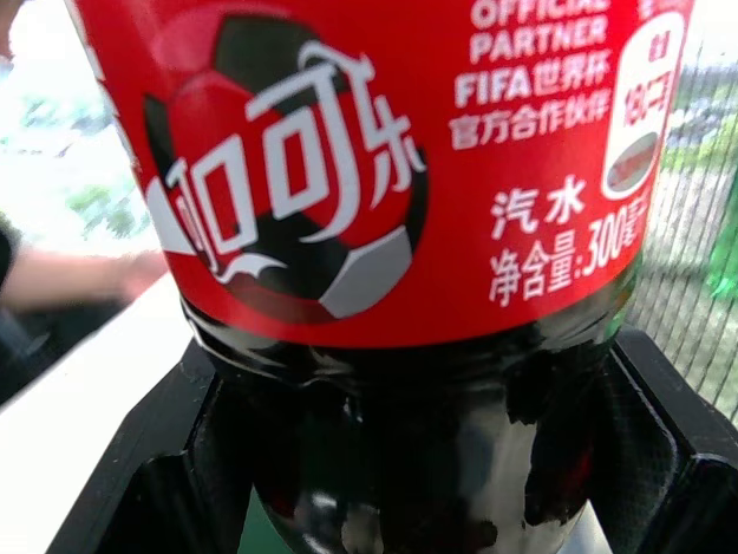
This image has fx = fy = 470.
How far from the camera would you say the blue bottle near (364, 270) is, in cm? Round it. Can't see any blue bottle
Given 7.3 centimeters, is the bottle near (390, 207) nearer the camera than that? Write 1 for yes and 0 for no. 1
